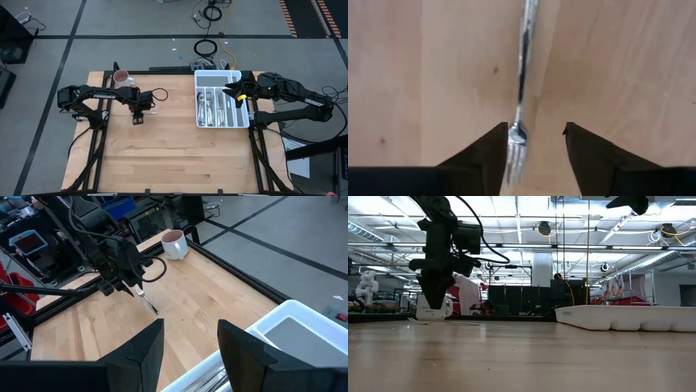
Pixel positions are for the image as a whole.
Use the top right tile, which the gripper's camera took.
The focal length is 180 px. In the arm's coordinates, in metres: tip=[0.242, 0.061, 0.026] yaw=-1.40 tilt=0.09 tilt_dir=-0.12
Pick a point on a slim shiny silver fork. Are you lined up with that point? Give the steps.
Slim shiny silver fork: pixel (520, 103)
Spot straight below the gripper: (534, 111)
Gap right in the image ≈ -0.012 m
Gap up in the image ≈ 0.007 m
Image right, in the arm's axes = (cos(yaw), sin(yaw)) = (cos(-1.40), sin(-1.40)) = (0.170, -0.985)
Image up, in the arm's axes = (-sin(yaw), cos(yaw)) = (0.985, 0.170)
Move = gap right × image right + gap up × image up = -0.012 × (0.170, -0.985) + 0.007 × (0.985, 0.170) = (0.005, 0.013) m
New position = tip + move = (0.242, 0.061) + (0.005, 0.013) = (0.247, 0.074) m
Distance to move = √(0.005² + 0.013²) = 0.014 m
Lined up (within 0.02 m)? 0.014 < 0.02, so yes
